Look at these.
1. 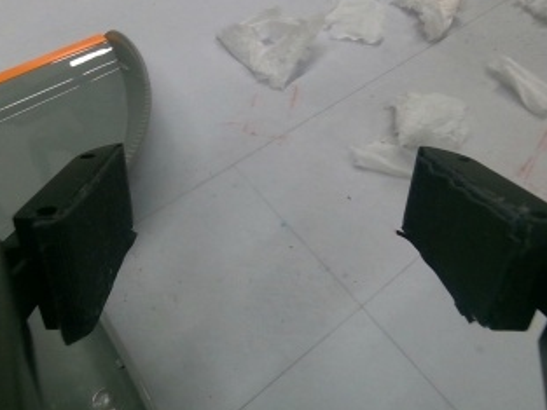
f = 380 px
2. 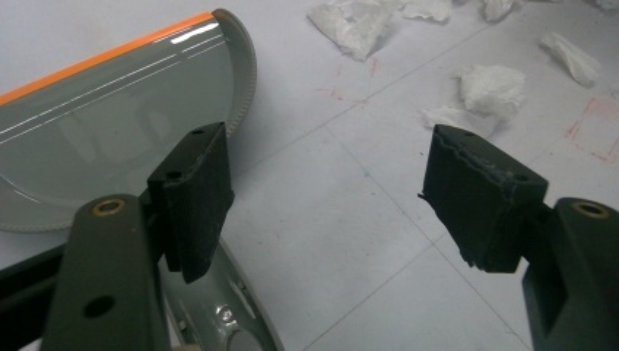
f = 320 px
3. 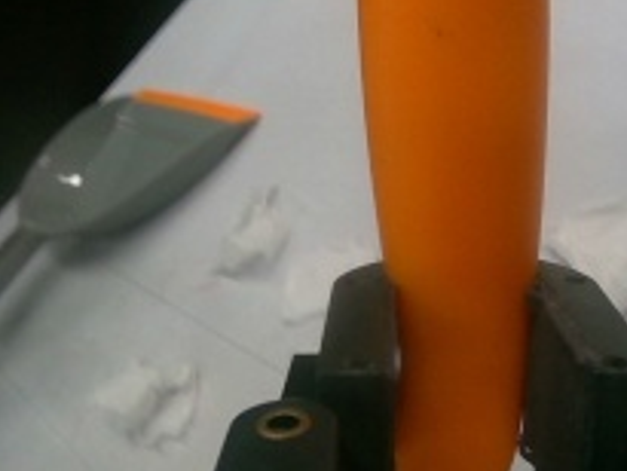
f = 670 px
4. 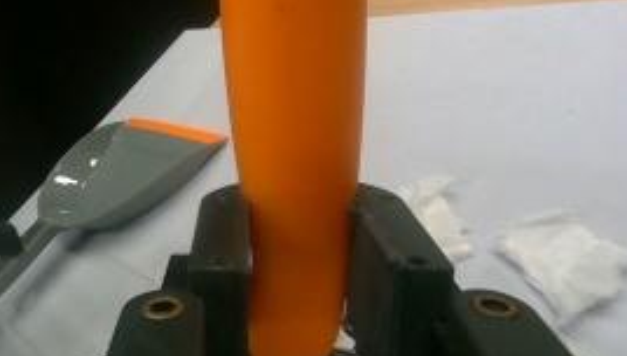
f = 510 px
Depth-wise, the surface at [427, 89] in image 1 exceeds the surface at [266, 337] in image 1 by 7.7 cm.
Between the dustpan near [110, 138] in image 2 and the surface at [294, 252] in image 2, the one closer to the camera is the surface at [294, 252] in image 2.
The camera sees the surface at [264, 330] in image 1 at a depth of 15.6 cm.
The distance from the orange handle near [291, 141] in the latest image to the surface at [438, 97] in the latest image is 28.4 cm.
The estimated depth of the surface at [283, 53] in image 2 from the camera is 22.8 cm.
